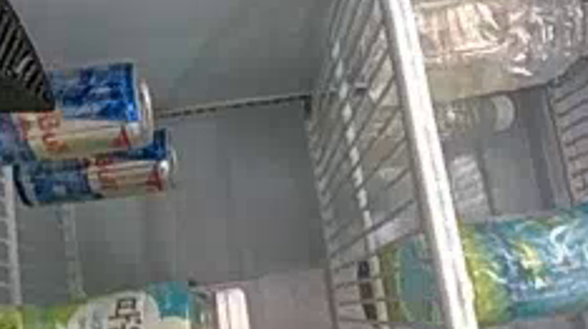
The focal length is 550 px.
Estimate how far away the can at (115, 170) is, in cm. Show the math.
Real size: about 13.4 cm
Opposite edges: (21, 195), (174, 156)
Size in pixels = sqrt((174 - 21)^2 + (195 - 156)^2) = 158 px
Distance = focal length * real size / size in pixels = 550 * 13.4 / 158 = 46.6 cm
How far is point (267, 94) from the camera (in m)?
0.59
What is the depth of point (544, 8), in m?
0.31
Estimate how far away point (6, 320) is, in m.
0.32
